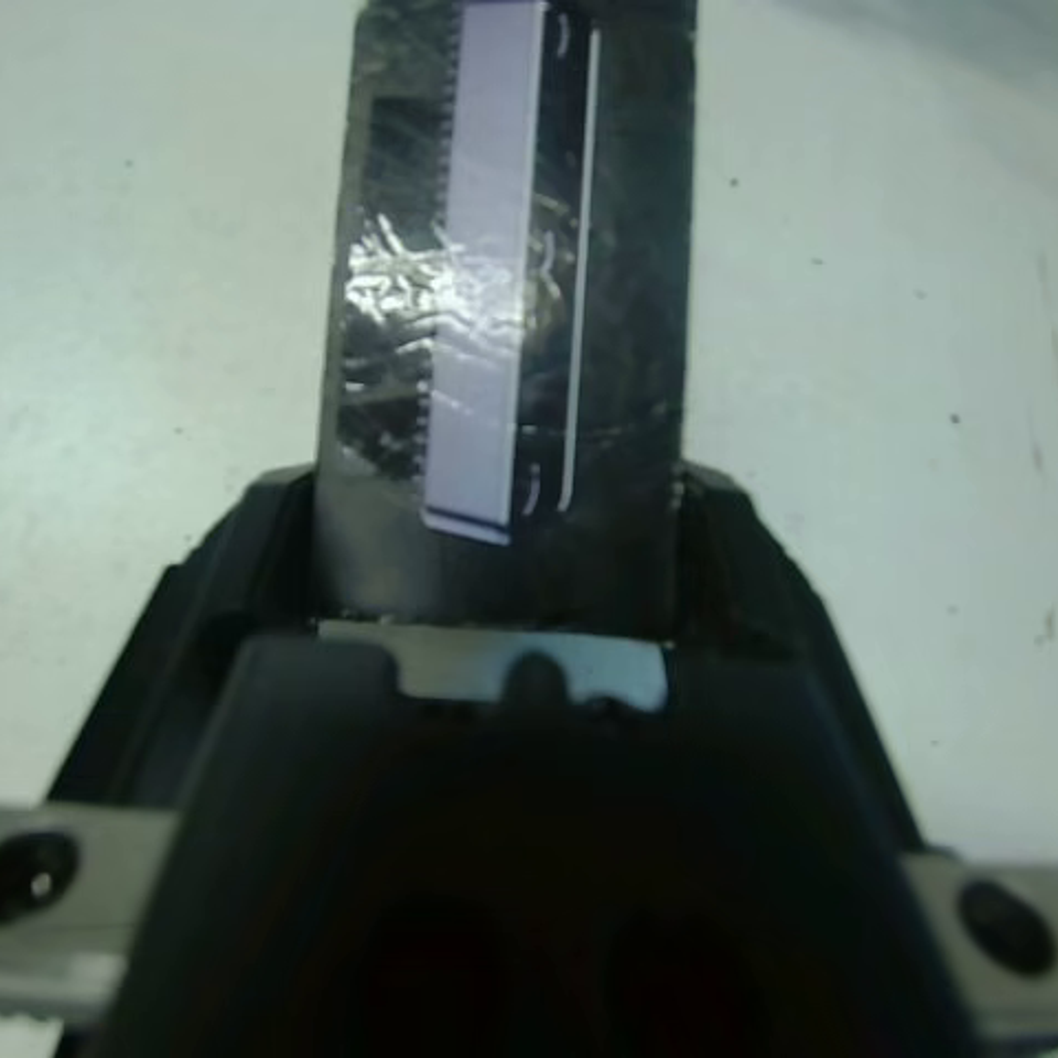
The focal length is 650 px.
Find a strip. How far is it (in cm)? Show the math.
Pixel: (490, 267)
Edges: (440, 266), (526, 272)
Size in the image = √((526 − 440)² + (272 − 266)²) = 86 px
True size ≈ 1.3 cm
Depth = focal length × true size / size in the image = 650 × 1.3 / 86 = 9.8 cm
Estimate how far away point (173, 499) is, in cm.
12.4
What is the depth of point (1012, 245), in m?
0.211
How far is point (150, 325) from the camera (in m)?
0.131
